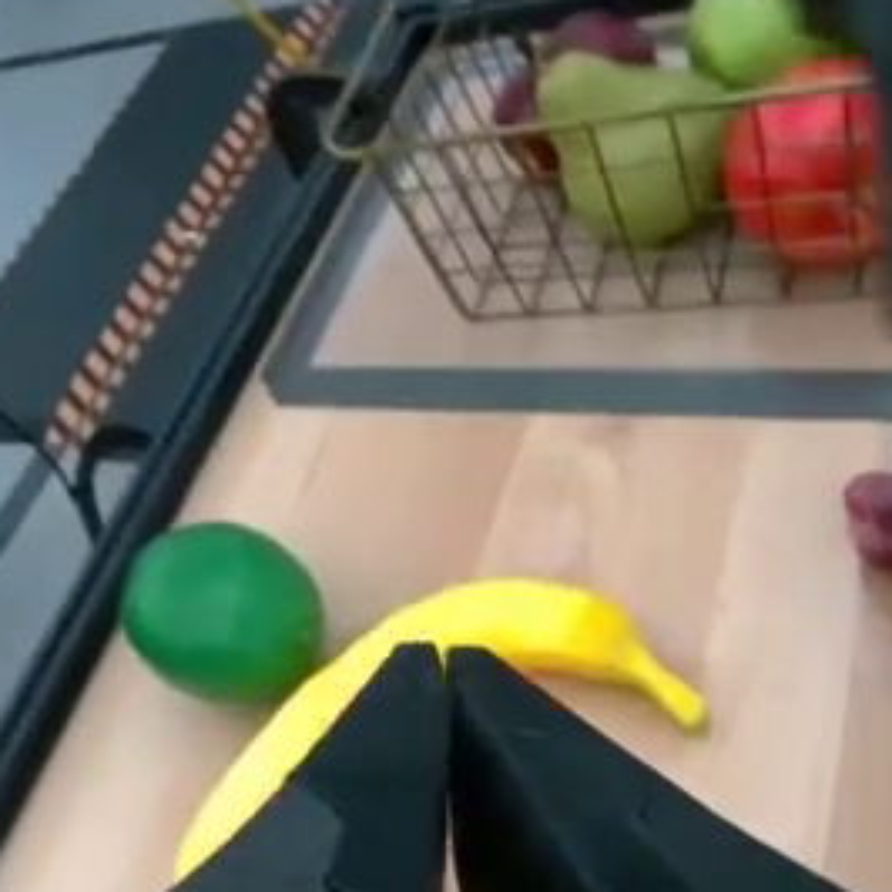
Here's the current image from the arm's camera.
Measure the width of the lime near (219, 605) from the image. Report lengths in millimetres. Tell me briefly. The lime near (219, 605) is roughly 75 mm across.
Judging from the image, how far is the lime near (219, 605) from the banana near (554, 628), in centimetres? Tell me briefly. Measured point to point, the lime near (219, 605) and the banana near (554, 628) are 12 cm apart.
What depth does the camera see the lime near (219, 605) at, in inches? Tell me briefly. The distance between the lens and the lime near (219, 605) is 16 in.
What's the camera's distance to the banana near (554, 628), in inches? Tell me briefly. The distance between the lens and the banana near (554, 628) is 15 in.
